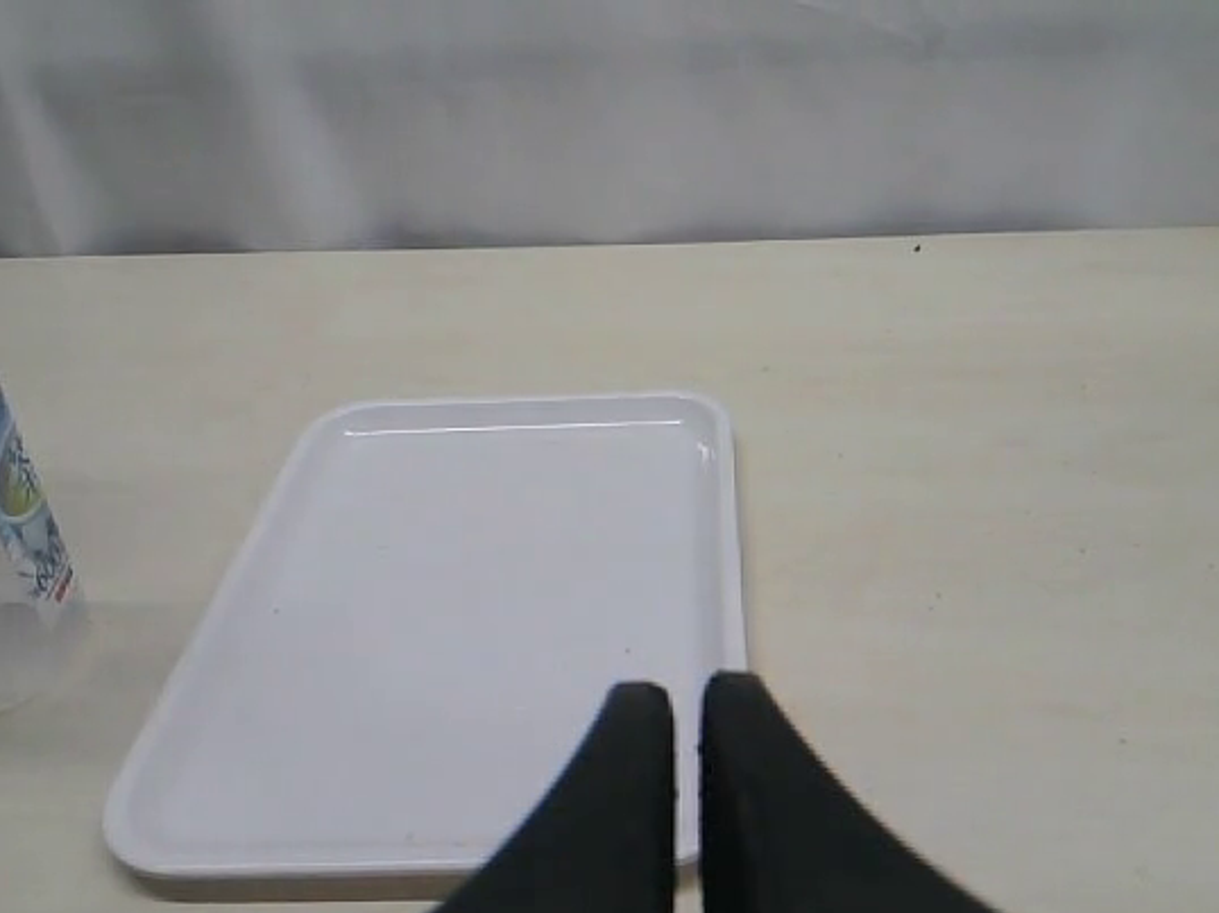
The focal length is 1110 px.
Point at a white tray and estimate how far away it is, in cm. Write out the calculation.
Pixel: (454, 567)
Edges: (189, 646), (742, 628)
Size in the image = √((742 - 189)² + (646 - 628)²) = 553 px
Physical size ≈ 19.5 cm
Distance = focal length × physical size / size in the image = 1110 × 19.5 / 553 = 39.1 cm
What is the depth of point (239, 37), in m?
0.630
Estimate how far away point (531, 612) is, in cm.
41.1
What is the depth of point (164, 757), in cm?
35.9
